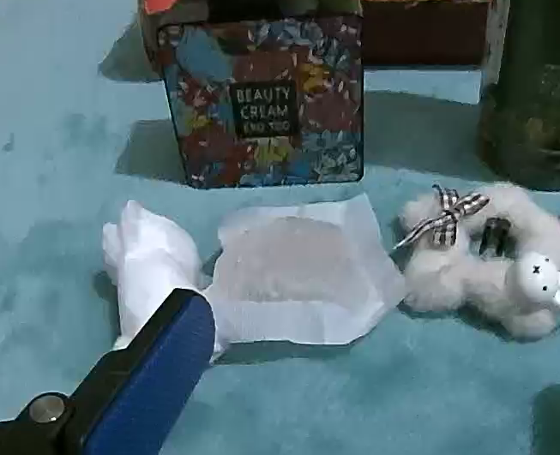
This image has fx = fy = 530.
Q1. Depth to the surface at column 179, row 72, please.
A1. About 17.0 cm.

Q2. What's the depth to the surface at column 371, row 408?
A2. The depth is 12.7 cm.

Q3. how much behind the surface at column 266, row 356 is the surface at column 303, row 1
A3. Roughly 2.3 cm farther from the camera.

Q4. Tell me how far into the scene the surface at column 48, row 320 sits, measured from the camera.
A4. It's 15.9 cm away.

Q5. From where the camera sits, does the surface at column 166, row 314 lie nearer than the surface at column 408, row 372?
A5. yes

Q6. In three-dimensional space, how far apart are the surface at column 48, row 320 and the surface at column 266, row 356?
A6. Close to 7.3 cm.

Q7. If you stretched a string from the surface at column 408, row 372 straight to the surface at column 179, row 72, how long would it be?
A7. Roughly 11.7 cm in a straight line.

